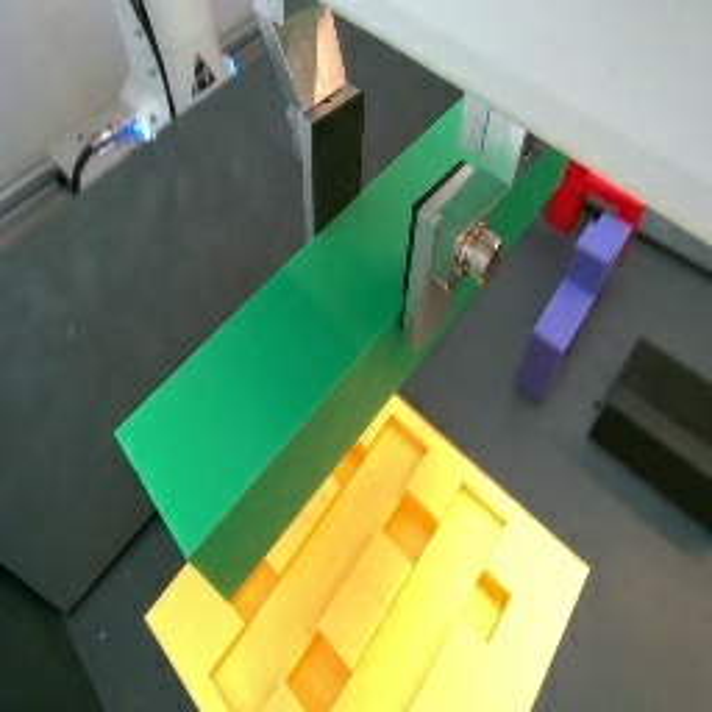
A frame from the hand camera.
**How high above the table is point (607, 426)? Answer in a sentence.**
It's 2.4 centimeters up.

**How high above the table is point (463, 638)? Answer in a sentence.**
Its height is 5.2 centimeters.

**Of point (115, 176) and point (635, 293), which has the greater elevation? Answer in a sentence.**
Point (115, 176) is higher.

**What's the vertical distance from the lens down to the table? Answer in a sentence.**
The camera is at 38.0 centimeters.

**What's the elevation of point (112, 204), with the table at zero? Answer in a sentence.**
Its height is 14.6 centimeters.

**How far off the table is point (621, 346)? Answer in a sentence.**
Its height is 0.0 centimeters.

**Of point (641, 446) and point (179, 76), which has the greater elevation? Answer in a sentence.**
Point (179, 76) is higher.

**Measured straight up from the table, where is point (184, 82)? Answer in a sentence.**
Its height is 11.7 centimeters.

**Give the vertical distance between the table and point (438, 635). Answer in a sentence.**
It's 4.2 centimeters up.

